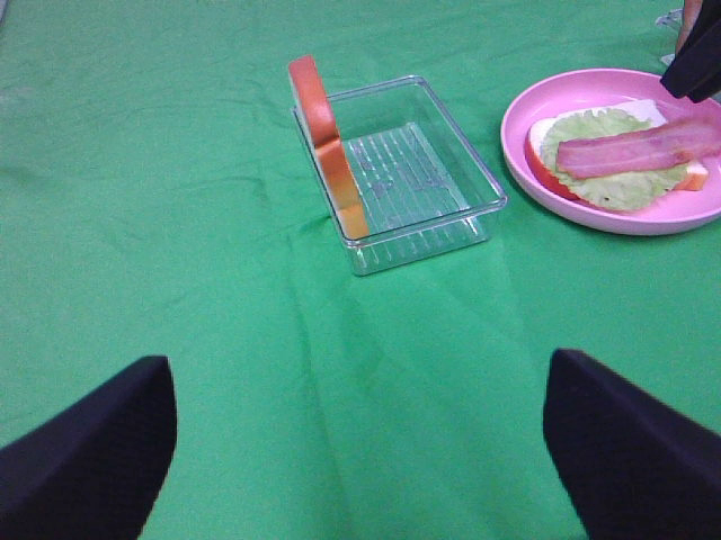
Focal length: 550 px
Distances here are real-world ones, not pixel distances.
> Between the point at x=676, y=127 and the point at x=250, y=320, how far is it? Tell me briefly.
Around 406 millimetres.
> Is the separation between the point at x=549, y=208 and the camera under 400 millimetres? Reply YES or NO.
NO
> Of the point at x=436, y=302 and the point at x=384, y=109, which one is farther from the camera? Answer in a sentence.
The point at x=384, y=109 is the farther one.
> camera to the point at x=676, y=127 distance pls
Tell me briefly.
Looks like 498 millimetres.
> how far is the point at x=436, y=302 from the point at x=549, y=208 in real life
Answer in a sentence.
I get 132 millimetres.
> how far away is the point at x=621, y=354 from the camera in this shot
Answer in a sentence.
The point at x=621, y=354 sits about 390 millimetres away.
